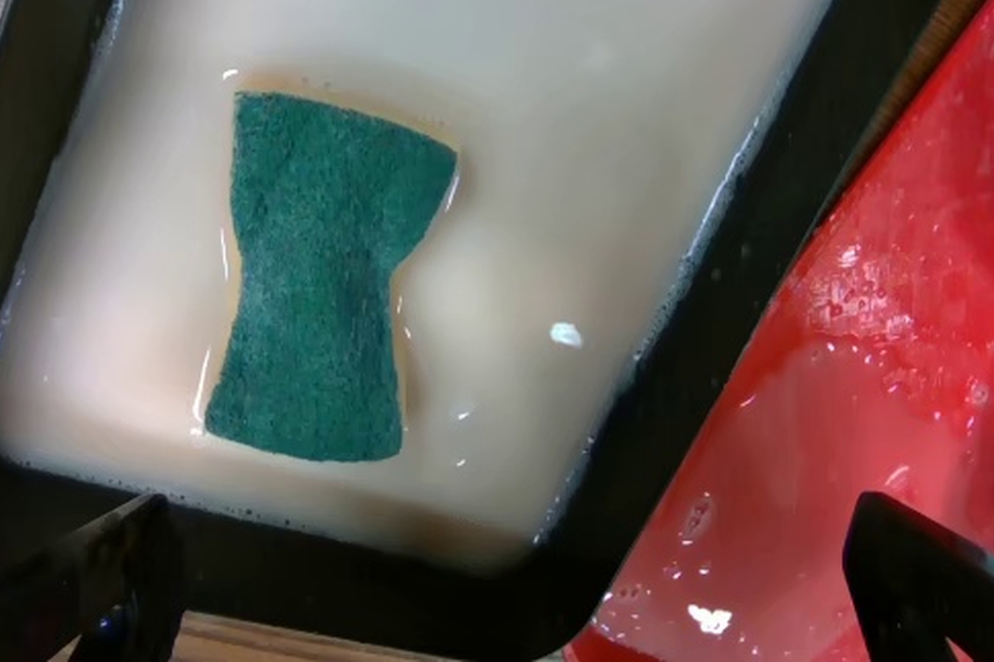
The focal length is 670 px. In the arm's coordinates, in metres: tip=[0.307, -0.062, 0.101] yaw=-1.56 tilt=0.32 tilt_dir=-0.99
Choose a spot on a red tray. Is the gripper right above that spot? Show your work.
Red tray: pixel (921, 376)
Spot straight below the gripper: (411, 309)
Gap right in the picture ≈ 0.199 m
Gap up in the picture ≈ -0.043 m
Picture right, in the arm's axes = (cos(yaw), sin(yaw)) = (cos(-1.56), sin(-1.56)) = (0.011, -1.000)
Picture up, in the arm's axes = (-sin(yaw), cos(yaw)) = (1.000, 0.011)
Move = gap right × picture right + gap up × picture up = 0.199 × (0.011, -1.000) + (-0.043) × (1.000, 0.011) = (-0.041, -0.199) m
New position = tip + move = (0.307, -0.062) + (-0.041, -0.199) = (0.266, -0.261) m
Distance to move = √((-0.041)² + (-0.199)²) = 0.203 m
Lined up (within 0.02 m)? 0.203 ≥ 0.02, so no
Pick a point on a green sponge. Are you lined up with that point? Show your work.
Green sponge: pixel (339, 173)
Spot straight below the gripper: (411, 309)
Gap right in the picture ≈ -0.018 m
Gap up in the picture ≈ 0.040 m
Picture right, in the arm's axes = (cos(yaw), sin(yaw)) = (cos(-1.56), sin(-1.56)) = (0.011, -1.000)
Picture up, in the arm's axes = (-sin(yaw), cos(yaw)) = (1.000, 0.011)
Move = gap right × picture right + gap up × picture up = -0.018 × (0.011, -1.000) + 0.040 × (1.000, 0.011) = (0.040, 0.018) m
New position = tip + move = (0.307, -0.062) + (0.040, 0.018) = (0.347, -0.044) m
Distance to move = √(0.040² + 0.018²) = 0.044 m
Lined up (within 0.02 m)? 0.044 ≥ 0.02, so no
